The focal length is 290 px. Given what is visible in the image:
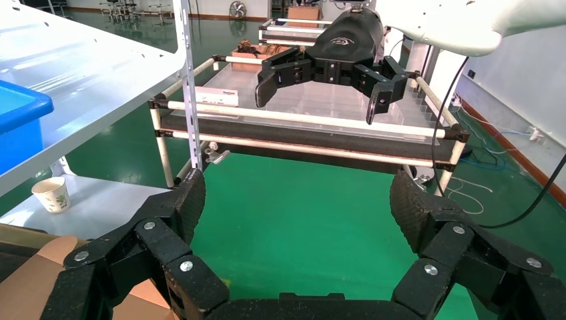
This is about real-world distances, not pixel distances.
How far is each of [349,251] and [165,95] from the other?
840 mm

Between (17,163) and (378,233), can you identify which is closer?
(17,163)

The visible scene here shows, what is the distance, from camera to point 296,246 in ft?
1.91

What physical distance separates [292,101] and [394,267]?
0.78 m

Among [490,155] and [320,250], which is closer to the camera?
[320,250]

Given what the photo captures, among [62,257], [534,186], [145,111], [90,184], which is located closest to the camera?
[62,257]

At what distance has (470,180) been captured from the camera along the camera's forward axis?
7.143ft

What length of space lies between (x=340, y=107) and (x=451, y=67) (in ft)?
2.21

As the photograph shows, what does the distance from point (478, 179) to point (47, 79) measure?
2.56 metres

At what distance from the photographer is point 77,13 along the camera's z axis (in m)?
4.78

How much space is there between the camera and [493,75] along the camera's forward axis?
277.7 centimetres

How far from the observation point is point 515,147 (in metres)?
2.41

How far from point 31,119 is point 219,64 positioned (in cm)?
148.4

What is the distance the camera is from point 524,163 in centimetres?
229.1

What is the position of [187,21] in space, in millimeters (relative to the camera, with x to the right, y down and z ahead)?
(-194, -290, 586)

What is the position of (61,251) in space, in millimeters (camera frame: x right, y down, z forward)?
(-338, 135, 438)

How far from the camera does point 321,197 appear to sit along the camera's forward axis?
70.5cm

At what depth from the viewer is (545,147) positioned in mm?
2112

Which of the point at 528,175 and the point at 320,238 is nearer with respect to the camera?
the point at 320,238

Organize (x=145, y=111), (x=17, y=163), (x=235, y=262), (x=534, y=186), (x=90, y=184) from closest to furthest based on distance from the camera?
1. (x=17, y=163)
2. (x=235, y=262)
3. (x=90, y=184)
4. (x=534, y=186)
5. (x=145, y=111)

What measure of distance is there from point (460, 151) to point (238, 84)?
2.867ft

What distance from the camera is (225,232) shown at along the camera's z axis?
602mm

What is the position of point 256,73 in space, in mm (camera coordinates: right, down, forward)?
(-133, -447, 1430)
